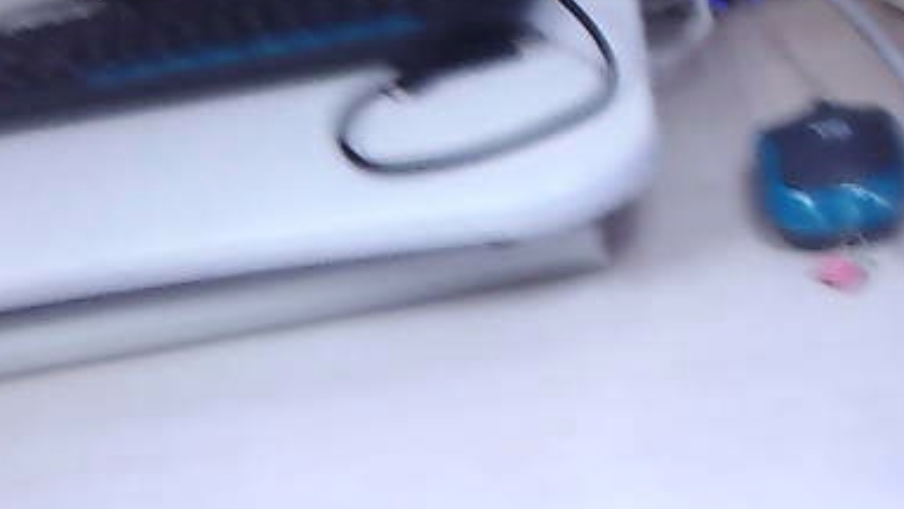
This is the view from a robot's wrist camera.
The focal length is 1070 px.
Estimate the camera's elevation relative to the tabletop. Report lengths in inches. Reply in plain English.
The camera is at 8.9 inches.
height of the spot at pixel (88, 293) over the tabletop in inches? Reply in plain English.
Its height is 1.5 inches.
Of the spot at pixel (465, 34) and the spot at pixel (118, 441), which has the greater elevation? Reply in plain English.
It's the spot at pixel (465, 34).
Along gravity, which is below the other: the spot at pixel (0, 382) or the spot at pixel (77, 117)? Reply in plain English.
The spot at pixel (0, 382) is lower.
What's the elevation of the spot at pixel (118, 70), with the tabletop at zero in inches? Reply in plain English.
Its height is 2.9 inches.
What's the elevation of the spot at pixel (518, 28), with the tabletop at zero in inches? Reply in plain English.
It's 2.5 inches up.
